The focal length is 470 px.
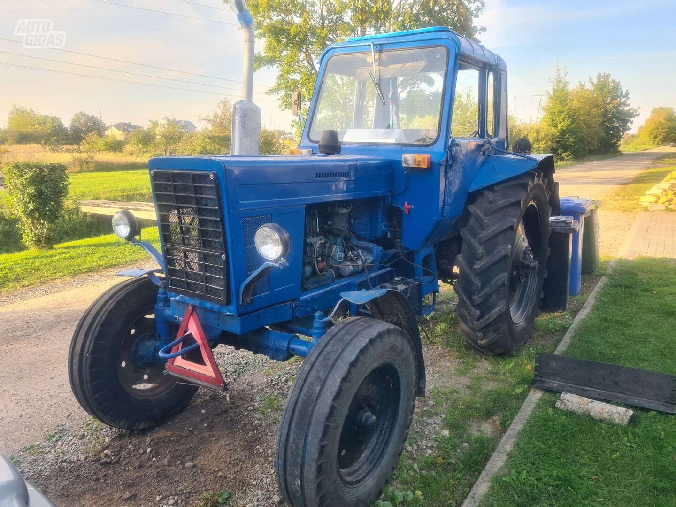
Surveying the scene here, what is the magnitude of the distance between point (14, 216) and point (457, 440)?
36.5 ft

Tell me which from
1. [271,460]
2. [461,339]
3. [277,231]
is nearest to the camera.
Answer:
[277,231]

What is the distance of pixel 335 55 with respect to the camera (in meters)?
4.24

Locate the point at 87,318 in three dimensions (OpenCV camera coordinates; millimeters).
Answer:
(-1668, 430, 3148)

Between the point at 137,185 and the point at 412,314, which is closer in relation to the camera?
the point at 412,314

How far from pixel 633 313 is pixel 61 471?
5.45 m

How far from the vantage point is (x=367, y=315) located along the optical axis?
338 centimetres

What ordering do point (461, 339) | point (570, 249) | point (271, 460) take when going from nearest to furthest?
1. point (271, 460)
2. point (461, 339)
3. point (570, 249)

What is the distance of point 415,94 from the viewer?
13.1ft

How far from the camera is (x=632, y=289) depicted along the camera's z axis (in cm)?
593

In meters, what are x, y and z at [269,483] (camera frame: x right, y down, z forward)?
(-0.40, 1.36, 2.79)

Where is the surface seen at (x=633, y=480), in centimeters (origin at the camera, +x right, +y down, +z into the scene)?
(166, 127, 265)

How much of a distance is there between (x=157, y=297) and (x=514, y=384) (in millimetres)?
2846

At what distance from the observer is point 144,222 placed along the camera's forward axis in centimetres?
1234

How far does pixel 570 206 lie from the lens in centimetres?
582

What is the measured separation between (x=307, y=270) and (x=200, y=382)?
968 millimetres

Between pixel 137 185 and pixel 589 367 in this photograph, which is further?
pixel 137 185

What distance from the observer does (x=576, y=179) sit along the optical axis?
73.8 feet

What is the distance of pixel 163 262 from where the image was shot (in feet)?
10.0

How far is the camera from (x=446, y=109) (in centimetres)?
376

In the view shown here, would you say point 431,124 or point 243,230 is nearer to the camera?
point 243,230

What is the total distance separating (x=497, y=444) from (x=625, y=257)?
6149 millimetres

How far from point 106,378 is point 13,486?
1409mm
